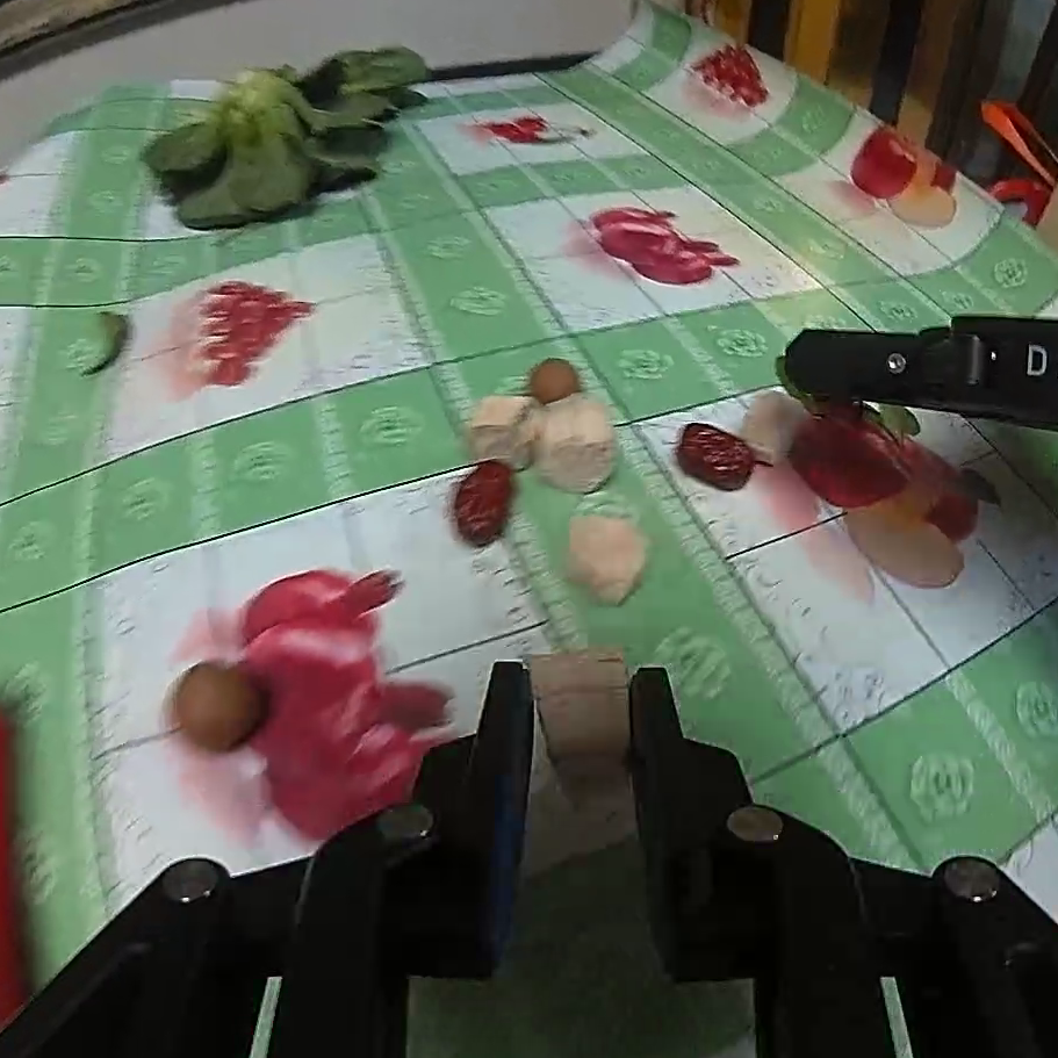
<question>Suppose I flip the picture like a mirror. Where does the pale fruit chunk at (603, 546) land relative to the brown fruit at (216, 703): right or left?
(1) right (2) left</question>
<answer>(2)</answer>
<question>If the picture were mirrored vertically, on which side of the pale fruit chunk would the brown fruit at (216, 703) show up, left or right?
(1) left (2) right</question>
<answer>(1)</answer>
